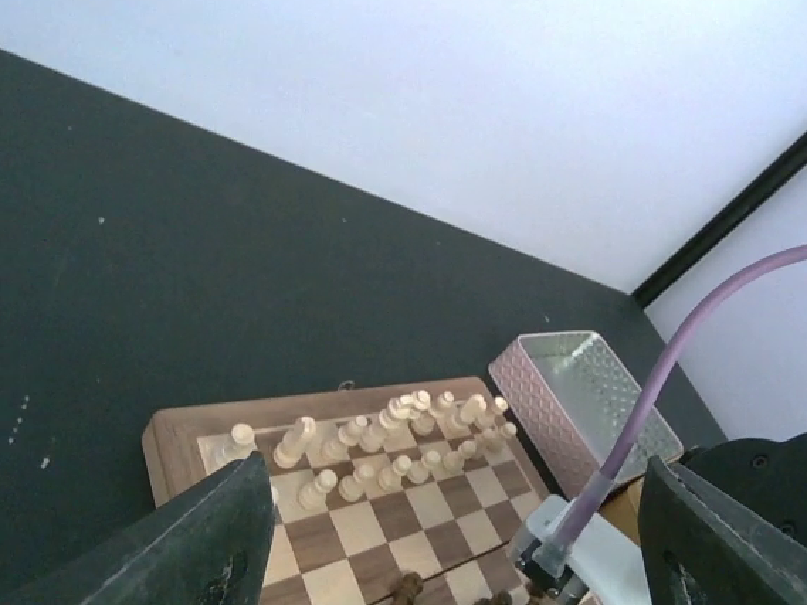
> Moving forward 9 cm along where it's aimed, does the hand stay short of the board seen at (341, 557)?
Yes
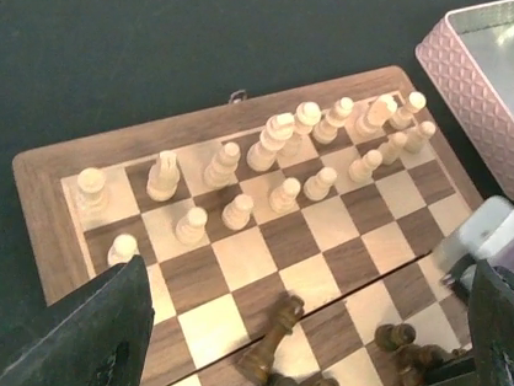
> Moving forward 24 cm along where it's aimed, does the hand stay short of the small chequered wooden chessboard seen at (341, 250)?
No
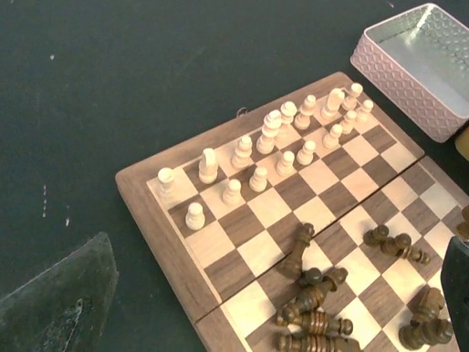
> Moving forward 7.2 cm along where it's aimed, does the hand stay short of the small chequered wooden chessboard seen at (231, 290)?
Yes
